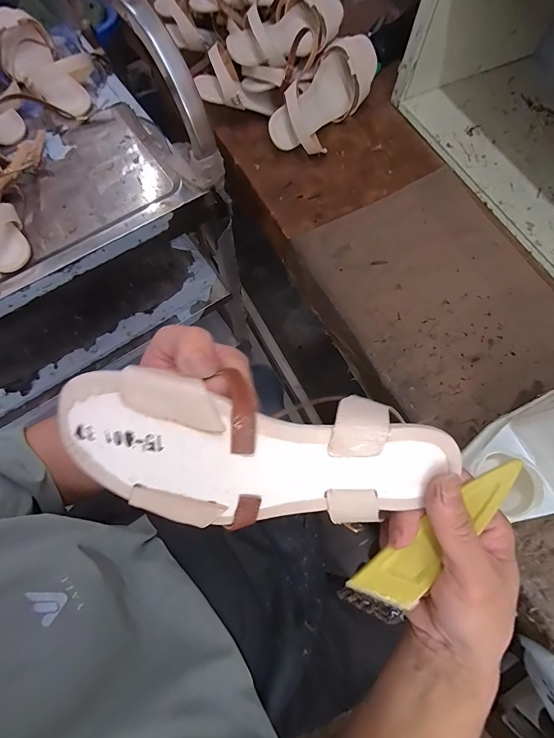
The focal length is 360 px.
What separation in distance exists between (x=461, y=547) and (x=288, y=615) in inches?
13.16

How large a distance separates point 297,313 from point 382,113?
2.322 ft

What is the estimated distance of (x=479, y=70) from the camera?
62.7 centimetres

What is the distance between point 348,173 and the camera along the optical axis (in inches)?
22.25

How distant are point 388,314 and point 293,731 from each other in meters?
0.561

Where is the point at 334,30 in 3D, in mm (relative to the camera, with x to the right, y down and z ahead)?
(96, -565, 593)

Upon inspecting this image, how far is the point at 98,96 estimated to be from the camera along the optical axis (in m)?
0.553

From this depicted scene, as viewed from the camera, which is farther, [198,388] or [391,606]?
[391,606]

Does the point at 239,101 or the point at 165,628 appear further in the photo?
the point at 239,101

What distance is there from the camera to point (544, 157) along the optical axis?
1.885 feet

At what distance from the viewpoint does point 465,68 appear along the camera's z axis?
2.018 ft

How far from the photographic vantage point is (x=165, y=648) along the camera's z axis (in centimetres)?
26.7

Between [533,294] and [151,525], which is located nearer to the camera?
[151,525]

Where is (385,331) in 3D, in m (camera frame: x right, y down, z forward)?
(0.145, -0.050, 0.476)

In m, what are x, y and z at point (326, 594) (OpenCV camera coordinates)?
(0.075, 0.340, 0.535)

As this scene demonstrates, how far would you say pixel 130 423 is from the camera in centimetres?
19.4

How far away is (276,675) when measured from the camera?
1.396ft

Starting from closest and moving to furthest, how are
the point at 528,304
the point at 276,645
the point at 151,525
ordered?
1. the point at 151,525
2. the point at 276,645
3. the point at 528,304

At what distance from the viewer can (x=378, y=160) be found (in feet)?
1.887

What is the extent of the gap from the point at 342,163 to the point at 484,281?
28.6cm

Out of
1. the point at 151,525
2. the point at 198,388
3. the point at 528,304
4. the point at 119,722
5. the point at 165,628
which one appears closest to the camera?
the point at 198,388

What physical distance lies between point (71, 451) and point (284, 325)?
111.4cm

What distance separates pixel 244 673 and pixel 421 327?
0.427 m
